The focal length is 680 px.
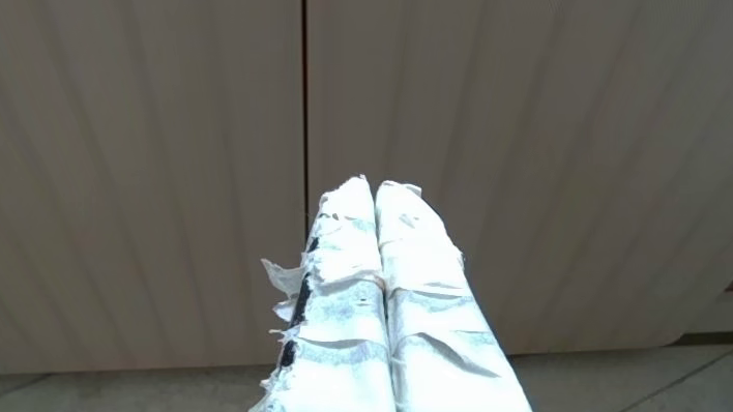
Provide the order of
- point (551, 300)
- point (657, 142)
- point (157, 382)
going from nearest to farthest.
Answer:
point (657, 142)
point (551, 300)
point (157, 382)

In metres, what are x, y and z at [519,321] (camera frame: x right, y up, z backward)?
(0.156, -0.120, -0.700)

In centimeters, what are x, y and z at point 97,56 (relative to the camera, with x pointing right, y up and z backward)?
(-15.7, 8.7, -38.4)

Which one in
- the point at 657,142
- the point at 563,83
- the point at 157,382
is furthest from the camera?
the point at 157,382

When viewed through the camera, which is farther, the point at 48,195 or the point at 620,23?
the point at 48,195

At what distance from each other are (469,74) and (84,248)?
329mm

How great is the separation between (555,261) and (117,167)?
0.38 meters

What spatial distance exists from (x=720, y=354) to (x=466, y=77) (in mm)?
599

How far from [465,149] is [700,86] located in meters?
0.15

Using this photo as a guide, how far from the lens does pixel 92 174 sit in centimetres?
46.1

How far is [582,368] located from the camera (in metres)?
0.81

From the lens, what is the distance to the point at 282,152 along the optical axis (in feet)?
1.53

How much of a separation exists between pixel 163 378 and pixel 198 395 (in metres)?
0.05

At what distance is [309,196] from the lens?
50.7 centimetres

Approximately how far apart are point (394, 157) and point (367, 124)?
4.1cm

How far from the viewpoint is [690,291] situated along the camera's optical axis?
26.62 inches

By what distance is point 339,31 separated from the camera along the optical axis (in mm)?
392

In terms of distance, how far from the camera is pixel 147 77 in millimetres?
400

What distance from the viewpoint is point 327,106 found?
43.5 centimetres

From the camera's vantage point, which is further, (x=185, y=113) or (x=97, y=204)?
(x=97, y=204)

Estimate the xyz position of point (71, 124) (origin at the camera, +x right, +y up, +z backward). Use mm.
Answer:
(-190, 52, -423)

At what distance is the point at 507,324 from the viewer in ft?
2.31

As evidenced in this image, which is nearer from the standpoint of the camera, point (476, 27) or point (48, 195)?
point (476, 27)
